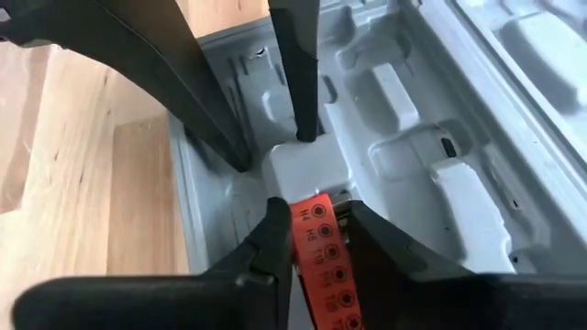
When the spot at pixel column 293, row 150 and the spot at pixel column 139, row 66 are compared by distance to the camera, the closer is the spot at pixel column 139, row 66.
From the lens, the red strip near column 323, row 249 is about 3.7 inches away.
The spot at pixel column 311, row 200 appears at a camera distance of 3.9 inches.
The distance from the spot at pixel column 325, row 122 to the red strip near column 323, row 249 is 1.9 inches.
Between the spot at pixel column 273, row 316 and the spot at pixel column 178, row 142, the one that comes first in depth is the spot at pixel column 273, row 316.
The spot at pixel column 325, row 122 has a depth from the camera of 4.5 inches.
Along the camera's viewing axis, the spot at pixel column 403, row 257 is 2.6 inches out.
